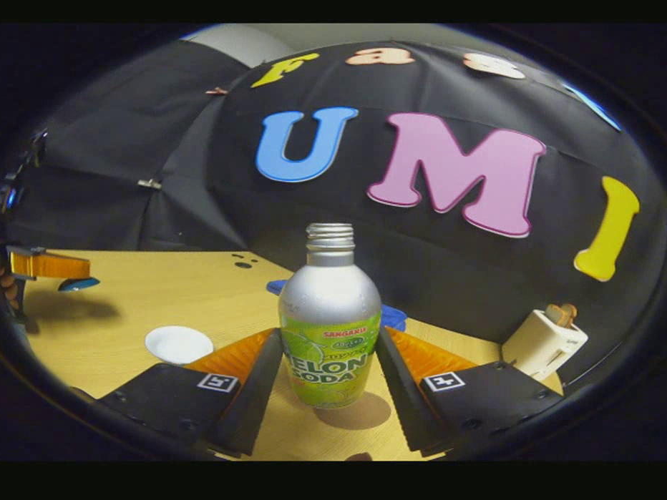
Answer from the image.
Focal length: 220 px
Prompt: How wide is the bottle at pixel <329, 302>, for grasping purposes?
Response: 5.9cm

